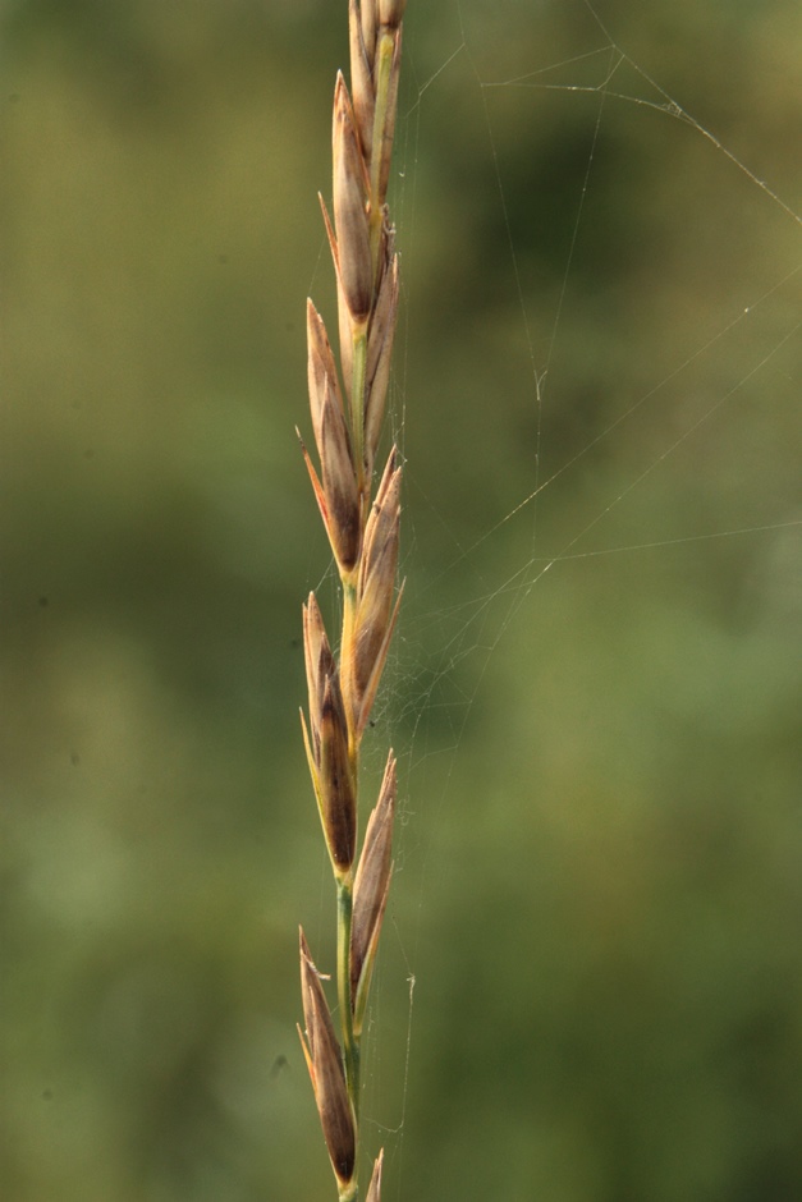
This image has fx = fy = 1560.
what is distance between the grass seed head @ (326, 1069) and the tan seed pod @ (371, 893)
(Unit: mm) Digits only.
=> 9
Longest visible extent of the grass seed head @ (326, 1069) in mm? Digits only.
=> 12
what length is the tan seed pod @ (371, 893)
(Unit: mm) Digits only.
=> 14
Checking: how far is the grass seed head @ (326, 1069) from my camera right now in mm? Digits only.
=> 70
